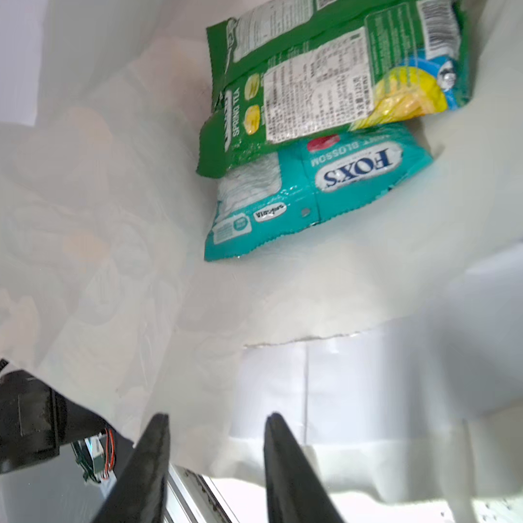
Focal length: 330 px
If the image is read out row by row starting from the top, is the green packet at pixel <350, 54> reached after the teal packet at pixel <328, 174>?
No
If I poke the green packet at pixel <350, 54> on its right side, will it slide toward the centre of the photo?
Yes
